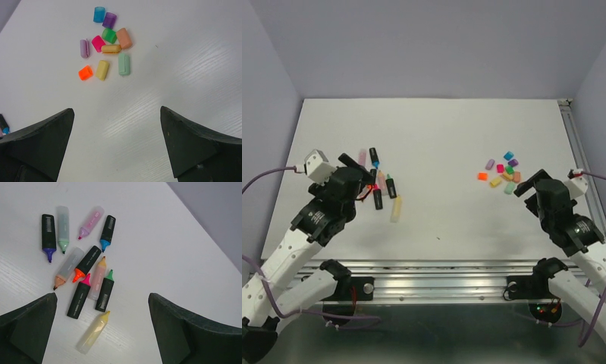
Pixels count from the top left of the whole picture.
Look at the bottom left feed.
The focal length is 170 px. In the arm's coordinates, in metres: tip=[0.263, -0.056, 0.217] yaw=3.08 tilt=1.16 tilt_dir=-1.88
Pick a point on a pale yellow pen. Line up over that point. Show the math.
Pale yellow pen: pixel (93, 333)
Where the gripper would land: (52, 306)
Offset right in the image ~ 0.086 m
Offset up in the image ~ -0.056 m
Image right, in the arm's axes = (cos(yaw), sin(yaw)) = (cos(3.08), sin(3.08)) = (-0.998, 0.062)
Image up, in the arm's axes = (-sin(yaw), cos(yaw)) = (-0.062, -0.998)
Move = offset right * image right + offset up * image up = 0.086 * (-0.998, 0.062) + (-0.056) * (-0.062, -0.998) = (-0.082, 0.061) m
New position = tip + move = (0.263, -0.056) + (-0.082, 0.061) = (0.181, 0.005) m
Length of the move = sqrt((-0.082)**2 + 0.061**2) = 0.102 m
Lined up before moving (within 0.02 m)? 0.102 >= 0.02, so no
